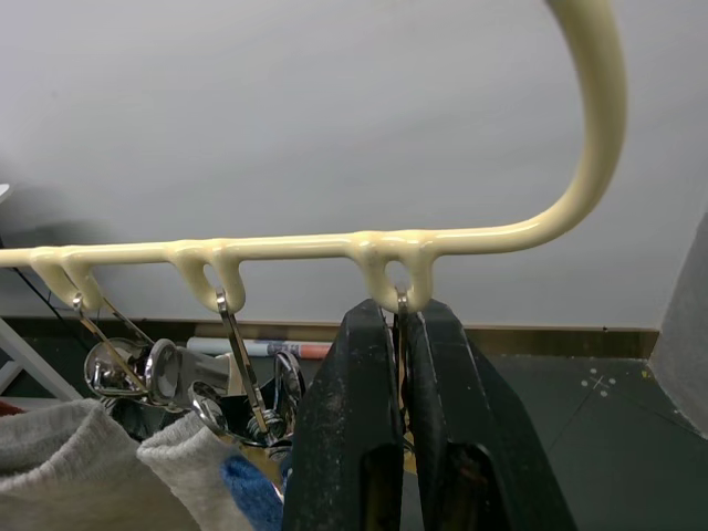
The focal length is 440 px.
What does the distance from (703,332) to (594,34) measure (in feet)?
3.12

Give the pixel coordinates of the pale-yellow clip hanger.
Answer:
[605, 103]

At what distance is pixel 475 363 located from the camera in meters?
0.07

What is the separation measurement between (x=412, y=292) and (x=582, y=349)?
1.05m

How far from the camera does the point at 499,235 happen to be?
0.247 feet

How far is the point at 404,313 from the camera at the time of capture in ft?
0.28

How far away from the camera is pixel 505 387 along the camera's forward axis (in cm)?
6.8

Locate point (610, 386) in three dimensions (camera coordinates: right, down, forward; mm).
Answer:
(557, 274, 933)

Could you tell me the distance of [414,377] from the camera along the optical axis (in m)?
0.07

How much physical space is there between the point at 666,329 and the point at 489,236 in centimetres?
102.7

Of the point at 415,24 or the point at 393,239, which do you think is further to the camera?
the point at 415,24

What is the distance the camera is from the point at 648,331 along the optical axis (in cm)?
92.3

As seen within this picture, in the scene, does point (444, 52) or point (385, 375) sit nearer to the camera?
point (385, 375)

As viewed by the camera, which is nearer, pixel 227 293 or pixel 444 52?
pixel 227 293

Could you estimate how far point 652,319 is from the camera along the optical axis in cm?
92.0

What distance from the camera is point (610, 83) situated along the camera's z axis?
6.5 centimetres

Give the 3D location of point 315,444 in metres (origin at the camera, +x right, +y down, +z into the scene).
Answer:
(-0.006, 0.026, 0.061)

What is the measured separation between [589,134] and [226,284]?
0.244 ft
